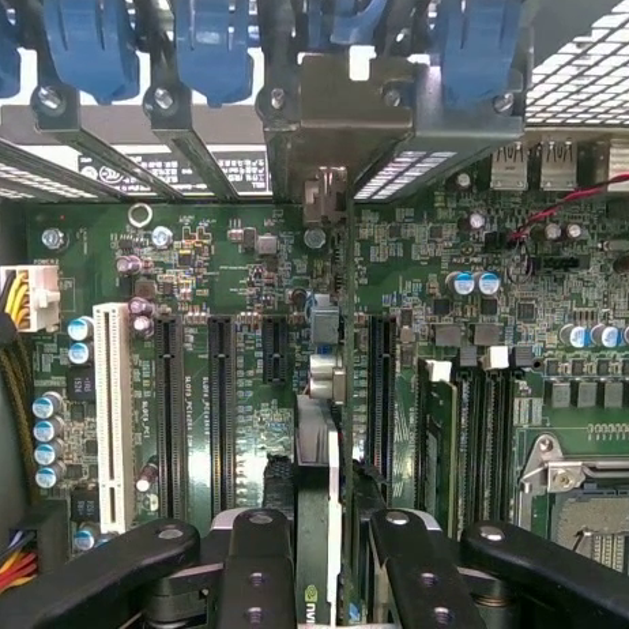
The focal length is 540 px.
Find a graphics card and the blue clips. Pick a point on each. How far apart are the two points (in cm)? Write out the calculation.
Graphics card: at (319, 486), depth: about 12.9 cm
Blue clips: at (89, 37), depth: about 7.9 cm
Gap across the image: about 9.1 cm
Depth gap = 12.9 - 7.9 = 5.0 cm
Straight-line distance = sqrt(gap across the image^2 + depth gap^2) = sqrt(9.1^2 + 5.0^2) = 10.4 cm
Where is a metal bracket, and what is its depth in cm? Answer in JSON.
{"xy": [330, 125], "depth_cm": 9.3}
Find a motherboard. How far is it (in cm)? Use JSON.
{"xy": [266, 342], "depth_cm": 20.8}
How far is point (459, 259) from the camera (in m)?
0.208
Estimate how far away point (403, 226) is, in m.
0.207
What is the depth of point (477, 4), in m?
0.077
